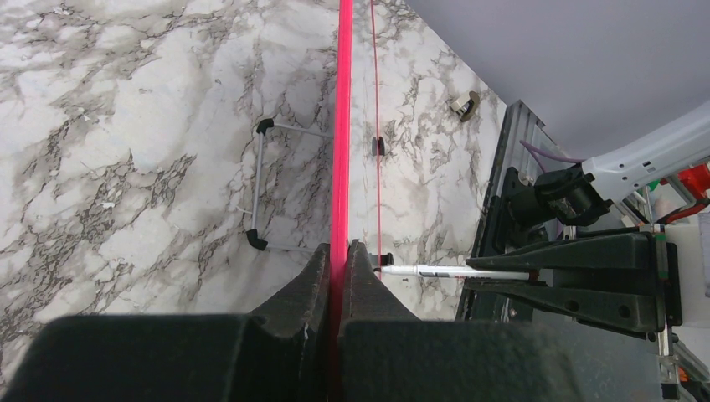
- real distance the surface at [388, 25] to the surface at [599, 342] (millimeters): 685
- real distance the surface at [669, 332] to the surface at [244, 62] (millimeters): 478
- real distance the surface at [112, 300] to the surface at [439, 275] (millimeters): 268
